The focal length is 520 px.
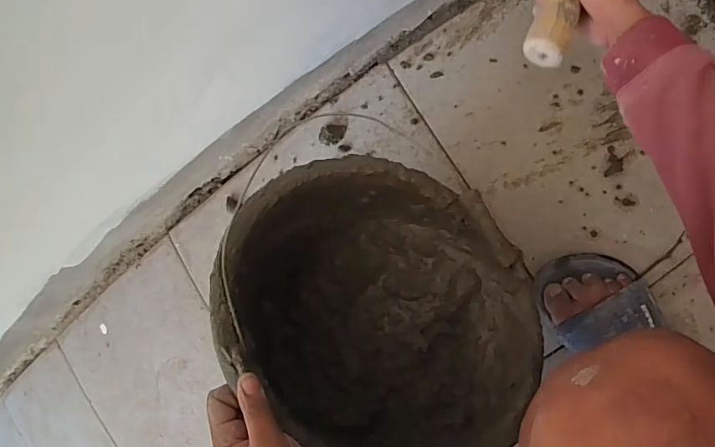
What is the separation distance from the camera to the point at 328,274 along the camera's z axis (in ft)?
1.77

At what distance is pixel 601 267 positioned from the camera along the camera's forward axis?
0.52m

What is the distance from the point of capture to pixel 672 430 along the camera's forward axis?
0.15 metres

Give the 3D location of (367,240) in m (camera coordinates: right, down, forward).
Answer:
(0.010, 0.017, 0.523)

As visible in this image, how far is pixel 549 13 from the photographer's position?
0.38m

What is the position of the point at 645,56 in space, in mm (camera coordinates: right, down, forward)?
(212, -122, 323)

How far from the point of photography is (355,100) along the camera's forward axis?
2.021 feet

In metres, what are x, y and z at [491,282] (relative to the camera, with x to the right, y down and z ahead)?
(0.123, 0.056, 0.468)

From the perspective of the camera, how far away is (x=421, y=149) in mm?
595

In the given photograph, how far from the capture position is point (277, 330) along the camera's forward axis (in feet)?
1.75

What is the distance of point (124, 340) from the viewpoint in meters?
0.77

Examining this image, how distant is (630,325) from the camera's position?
0.49 metres
